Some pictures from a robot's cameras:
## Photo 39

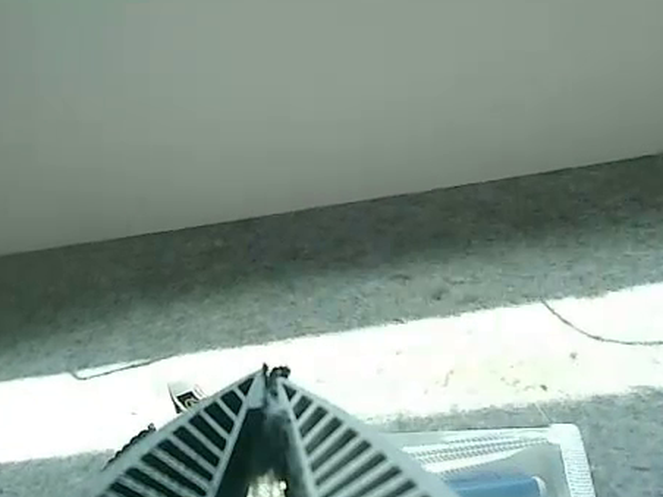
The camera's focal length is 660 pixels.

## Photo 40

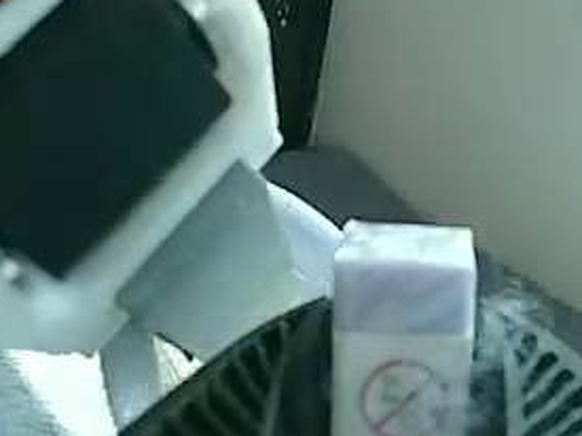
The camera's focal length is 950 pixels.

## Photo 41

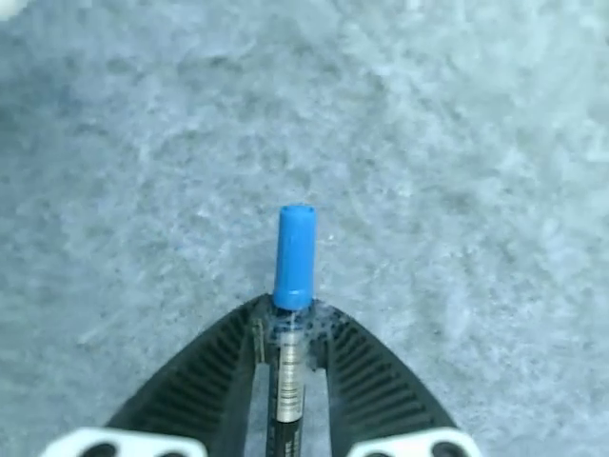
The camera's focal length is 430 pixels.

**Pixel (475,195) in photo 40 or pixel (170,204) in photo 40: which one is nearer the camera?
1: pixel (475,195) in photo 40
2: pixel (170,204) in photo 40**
2

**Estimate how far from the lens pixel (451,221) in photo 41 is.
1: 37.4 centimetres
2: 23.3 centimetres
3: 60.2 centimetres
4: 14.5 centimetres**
4

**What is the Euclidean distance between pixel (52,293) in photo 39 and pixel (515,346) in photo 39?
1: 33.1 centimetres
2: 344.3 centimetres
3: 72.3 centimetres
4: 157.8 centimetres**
1

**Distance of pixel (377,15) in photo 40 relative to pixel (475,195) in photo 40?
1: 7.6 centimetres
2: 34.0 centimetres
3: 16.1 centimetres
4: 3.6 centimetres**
3

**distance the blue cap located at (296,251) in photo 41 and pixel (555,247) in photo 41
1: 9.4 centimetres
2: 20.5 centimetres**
1

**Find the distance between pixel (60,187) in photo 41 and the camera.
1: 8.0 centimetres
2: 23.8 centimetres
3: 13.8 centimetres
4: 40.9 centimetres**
3

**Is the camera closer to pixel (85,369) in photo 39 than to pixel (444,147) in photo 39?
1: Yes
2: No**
1

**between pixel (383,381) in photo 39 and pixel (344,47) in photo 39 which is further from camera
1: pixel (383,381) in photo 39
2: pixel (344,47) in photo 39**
2

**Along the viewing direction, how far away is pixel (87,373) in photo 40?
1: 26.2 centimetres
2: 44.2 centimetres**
2

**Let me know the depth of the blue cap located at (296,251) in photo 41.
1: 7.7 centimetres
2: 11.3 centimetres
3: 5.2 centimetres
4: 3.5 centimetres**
2

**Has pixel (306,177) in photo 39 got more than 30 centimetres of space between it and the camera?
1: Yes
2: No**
1

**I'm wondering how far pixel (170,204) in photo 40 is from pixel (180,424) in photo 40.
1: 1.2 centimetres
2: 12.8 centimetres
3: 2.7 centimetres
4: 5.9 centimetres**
4

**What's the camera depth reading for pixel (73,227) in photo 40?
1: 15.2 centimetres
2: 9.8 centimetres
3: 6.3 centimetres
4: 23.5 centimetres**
1

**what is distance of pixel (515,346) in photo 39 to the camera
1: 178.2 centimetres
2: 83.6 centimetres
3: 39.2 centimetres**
3

